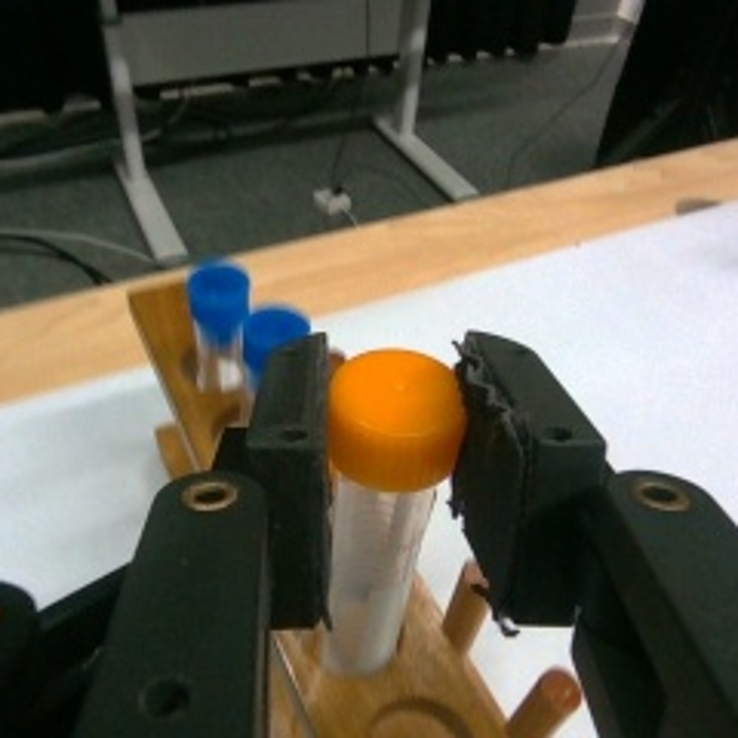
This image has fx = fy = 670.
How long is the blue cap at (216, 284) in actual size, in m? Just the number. 0.021
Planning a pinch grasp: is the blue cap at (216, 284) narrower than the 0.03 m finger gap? Yes.
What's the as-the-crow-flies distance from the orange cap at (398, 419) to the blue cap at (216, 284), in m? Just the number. 0.100
